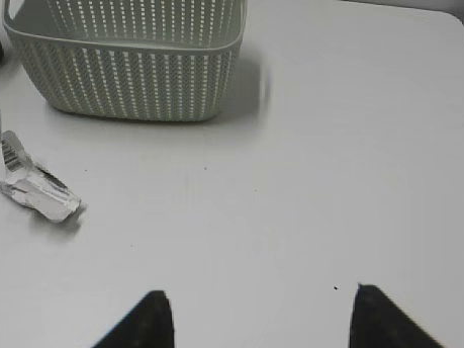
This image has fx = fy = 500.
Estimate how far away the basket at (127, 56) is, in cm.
42.8
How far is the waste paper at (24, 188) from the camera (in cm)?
39.1
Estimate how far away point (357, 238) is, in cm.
42.4
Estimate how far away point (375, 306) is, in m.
0.106
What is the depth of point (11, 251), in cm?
38.5
